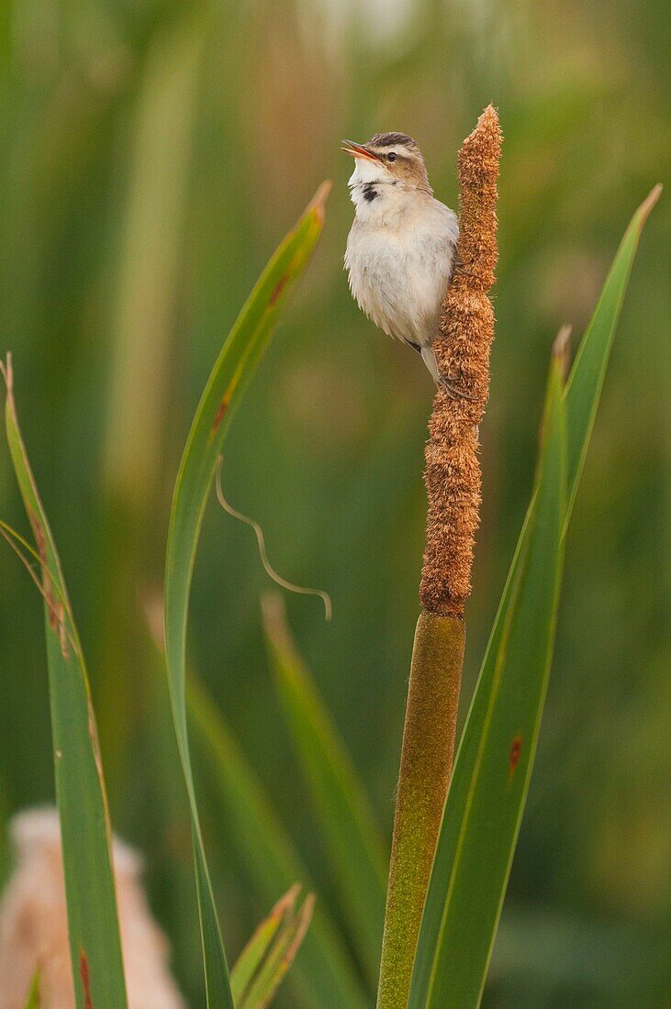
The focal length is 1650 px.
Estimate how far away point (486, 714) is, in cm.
44.8
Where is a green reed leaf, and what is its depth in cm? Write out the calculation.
Position in the image: (333, 793)
Edge pixels: (270, 596), (375, 981)
Span in pixels = sqrt((375 - 270)^2 + (981 - 596)^2) = 399 px
Actual span ≈ 16.0 cm
Depth = focal length * actual span / span in pixels = 1650 * 16.0 / 399 = 66.2 cm
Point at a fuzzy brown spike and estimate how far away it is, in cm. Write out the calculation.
Position in the image: (468, 376)
Edge pixels: (444, 611), (488, 106)
Span in pixels = sqrt((488 - 444)^2 + (611 - 106)^2) = 507 px
Actual span ≈ 14.3 cm
Depth = focal length * actual span / span in pixels = 1650 * 14.3 / 507 = 46.5 cm
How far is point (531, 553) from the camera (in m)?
0.438
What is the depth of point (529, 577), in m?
0.439
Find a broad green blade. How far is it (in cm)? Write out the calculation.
Position in the image: (189, 525)
Edge pixels: (206, 997), (322, 185)
Span in pixels = sqrt((322 - 206)^2 + (997 - 185)^2) = 820 px
Actual span ≈ 22.9 cm
Depth = focal length * actual span / span in pixels = 1650 * 22.9 / 820 = 46.1 cm
